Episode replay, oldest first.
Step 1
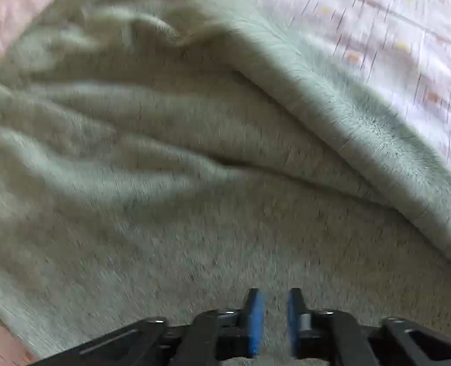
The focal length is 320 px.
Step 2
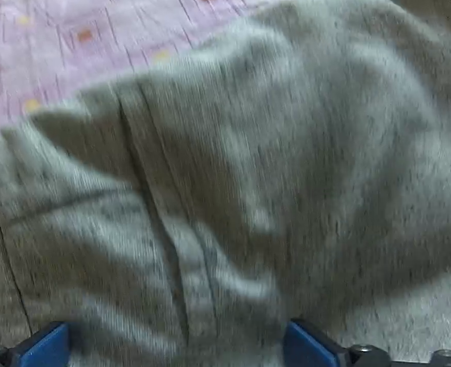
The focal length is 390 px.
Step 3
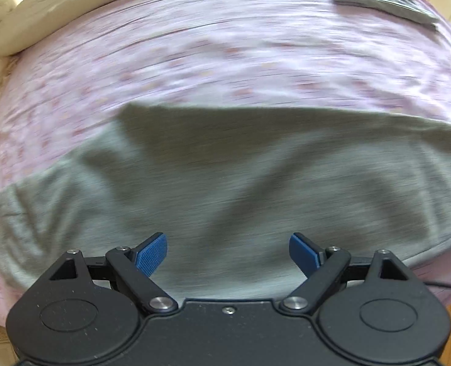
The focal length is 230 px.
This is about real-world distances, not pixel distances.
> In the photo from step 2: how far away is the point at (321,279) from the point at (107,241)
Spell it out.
Seven centimetres.
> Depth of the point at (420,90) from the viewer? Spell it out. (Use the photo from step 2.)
Seventeen centimetres.
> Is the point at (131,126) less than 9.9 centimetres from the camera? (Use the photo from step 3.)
Nope.
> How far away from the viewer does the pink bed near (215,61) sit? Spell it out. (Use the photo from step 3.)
Twenty-seven centimetres.
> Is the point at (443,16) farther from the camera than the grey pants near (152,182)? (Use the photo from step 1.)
Yep.
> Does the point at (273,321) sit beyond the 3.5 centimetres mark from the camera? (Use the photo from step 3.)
Yep.
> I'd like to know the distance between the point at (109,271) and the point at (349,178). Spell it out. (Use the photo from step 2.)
Ten centimetres.
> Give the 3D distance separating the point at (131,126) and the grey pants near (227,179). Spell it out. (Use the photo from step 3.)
Thirteen centimetres.
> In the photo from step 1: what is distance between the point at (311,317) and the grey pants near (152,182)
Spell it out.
Fourteen centimetres.
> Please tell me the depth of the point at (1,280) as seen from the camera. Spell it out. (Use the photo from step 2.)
Twelve centimetres.
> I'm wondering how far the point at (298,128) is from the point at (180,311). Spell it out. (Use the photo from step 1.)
Fourteen centimetres.
